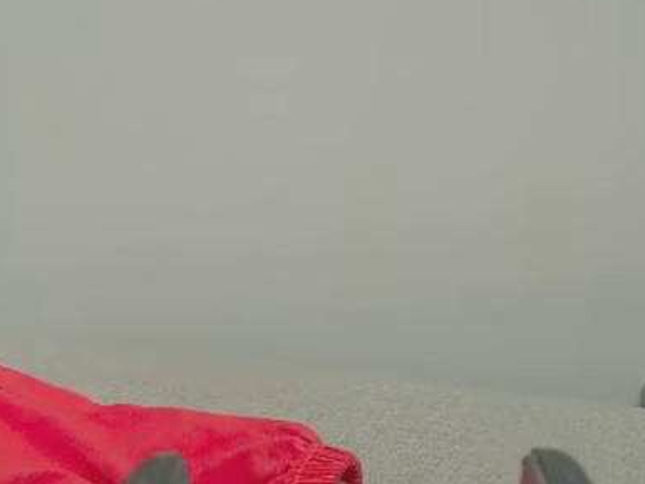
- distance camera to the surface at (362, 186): 68.6 centimeters
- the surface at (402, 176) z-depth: 67.1 centimeters
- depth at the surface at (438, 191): 66.5 centimeters
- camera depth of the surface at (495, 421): 37.0 centimeters
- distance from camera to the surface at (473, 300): 68.1 centimeters
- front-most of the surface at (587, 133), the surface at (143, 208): the surface at (587, 133)
